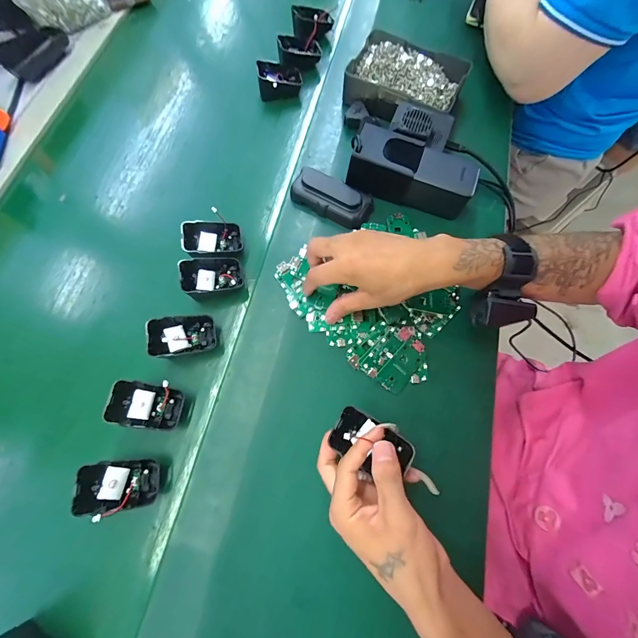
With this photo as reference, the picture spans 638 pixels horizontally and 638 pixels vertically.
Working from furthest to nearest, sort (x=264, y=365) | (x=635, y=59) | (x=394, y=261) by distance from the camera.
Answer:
1. (x=635, y=59)
2. (x=264, y=365)
3. (x=394, y=261)

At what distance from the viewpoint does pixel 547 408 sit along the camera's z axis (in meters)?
0.380

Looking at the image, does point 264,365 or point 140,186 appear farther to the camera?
point 140,186

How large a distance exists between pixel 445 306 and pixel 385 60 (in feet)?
1.295

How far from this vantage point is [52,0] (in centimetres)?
52.9

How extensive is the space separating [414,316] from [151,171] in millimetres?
428

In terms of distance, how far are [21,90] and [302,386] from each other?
66.2 cm

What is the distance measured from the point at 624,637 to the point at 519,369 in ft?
1.093

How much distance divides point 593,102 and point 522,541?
0.625 m

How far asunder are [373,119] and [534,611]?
0.622 m

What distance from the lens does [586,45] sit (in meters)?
0.377

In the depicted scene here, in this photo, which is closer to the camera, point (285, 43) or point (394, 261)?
point (394, 261)

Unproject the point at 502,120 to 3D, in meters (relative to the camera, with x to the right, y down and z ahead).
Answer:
(0.285, -0.308, 0.483)

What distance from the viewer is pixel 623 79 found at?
0.447 meters

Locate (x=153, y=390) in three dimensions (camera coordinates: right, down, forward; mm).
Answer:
(-178, 77, 334)

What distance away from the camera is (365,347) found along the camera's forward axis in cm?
35.8

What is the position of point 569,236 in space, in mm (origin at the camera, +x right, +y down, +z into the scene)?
(252, -83, 314)

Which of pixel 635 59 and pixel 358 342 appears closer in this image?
pixel 358 342

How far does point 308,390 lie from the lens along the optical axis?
366 millimetres

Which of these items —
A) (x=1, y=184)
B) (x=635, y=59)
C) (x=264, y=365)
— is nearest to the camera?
(x=264, y=365)

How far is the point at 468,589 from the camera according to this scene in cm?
24.9

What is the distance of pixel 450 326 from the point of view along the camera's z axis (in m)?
0.368

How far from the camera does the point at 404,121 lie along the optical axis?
0.399 metres
